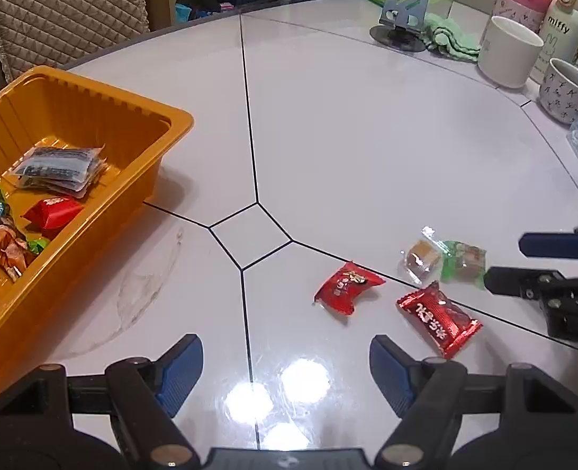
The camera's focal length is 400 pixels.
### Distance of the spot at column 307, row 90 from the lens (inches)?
16.4

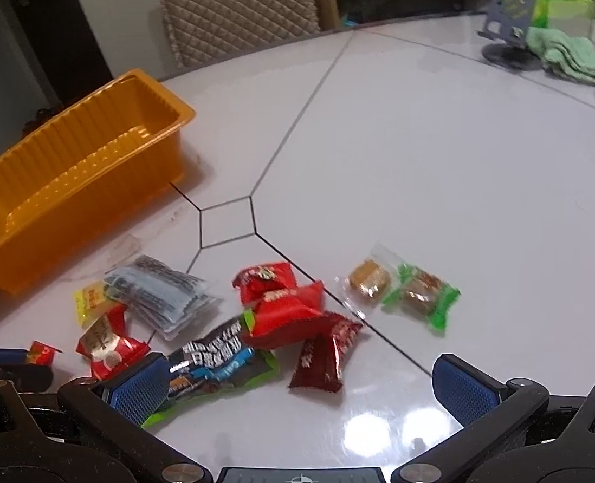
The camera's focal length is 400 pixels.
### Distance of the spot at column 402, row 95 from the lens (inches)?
16.2

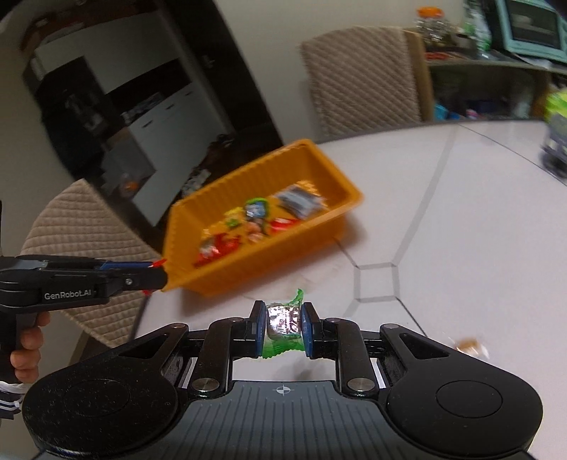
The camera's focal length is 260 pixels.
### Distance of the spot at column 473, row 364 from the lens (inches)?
2.1

